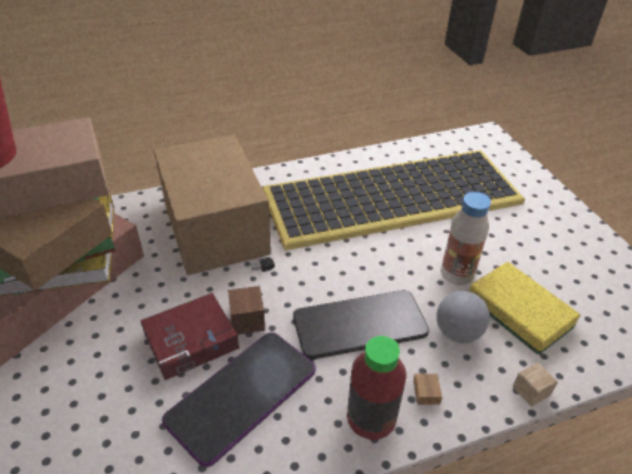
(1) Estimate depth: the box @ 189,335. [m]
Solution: The camera is separated from the box @ 189,335 by 0.616m.
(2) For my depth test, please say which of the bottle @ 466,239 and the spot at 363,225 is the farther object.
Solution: Of the bottle @ 466,239 and the spot at 363,225, the one with the larger depth is the spot at 363,225.
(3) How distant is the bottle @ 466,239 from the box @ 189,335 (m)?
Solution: Straight-line distance, the box @ 189,335 to the bottle @ 466,239: 0.330m.
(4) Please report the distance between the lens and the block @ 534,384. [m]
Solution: The z-distance from the camera to the block @ 534,384 is 0.576m.
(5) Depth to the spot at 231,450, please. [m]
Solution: From where the picture was taken, the spot at 231,450 is about 0.547m away.
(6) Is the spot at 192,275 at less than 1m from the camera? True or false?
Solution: true
